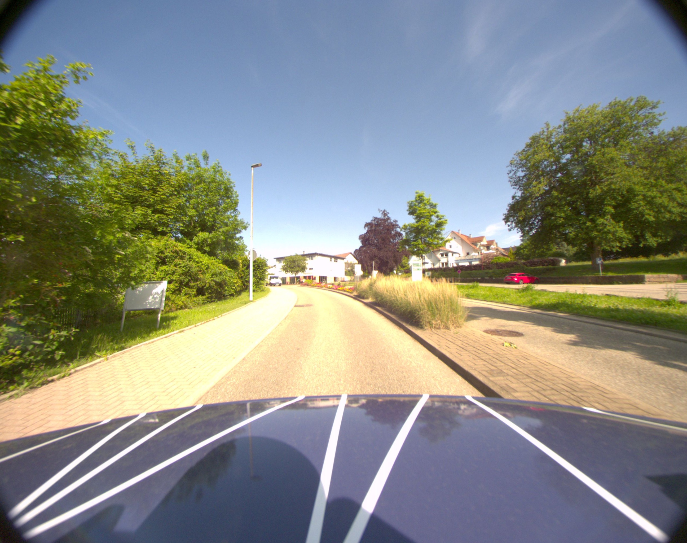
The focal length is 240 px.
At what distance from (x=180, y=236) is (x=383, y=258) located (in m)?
46.9

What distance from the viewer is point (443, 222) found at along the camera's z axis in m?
23.4

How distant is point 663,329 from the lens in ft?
18.1

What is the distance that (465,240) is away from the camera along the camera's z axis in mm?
75298

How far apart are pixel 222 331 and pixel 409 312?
5.36 metres

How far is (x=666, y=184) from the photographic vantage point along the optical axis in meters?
22.5

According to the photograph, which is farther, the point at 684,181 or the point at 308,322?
the point at 684,181

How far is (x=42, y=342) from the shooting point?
3471 millimetres

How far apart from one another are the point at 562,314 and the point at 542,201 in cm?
3091

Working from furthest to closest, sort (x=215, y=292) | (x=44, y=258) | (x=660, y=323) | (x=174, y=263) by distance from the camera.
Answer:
1. (x=215, y=292)
2. (x=174, y=263)
3. (x=660, y=323)
4. (x=44, y=258)

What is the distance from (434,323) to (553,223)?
3229 cm

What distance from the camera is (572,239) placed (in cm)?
2665

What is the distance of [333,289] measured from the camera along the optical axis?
25601 mm

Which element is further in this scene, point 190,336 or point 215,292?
point 215,292

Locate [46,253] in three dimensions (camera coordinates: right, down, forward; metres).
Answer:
(-4.30, -0.29, 3.48)

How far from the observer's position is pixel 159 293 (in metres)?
6.62

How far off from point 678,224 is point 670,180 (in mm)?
4964

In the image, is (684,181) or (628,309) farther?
(684,181)

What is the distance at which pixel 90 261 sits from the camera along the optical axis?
540cm

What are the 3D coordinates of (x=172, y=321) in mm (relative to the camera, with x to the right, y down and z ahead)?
(-5685, 1560, 7969)

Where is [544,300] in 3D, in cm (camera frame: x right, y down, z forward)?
(840, 112, 1018)

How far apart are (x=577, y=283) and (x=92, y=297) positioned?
1511 inches

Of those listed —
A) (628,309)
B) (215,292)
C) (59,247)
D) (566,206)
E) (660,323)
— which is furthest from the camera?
(566,206)
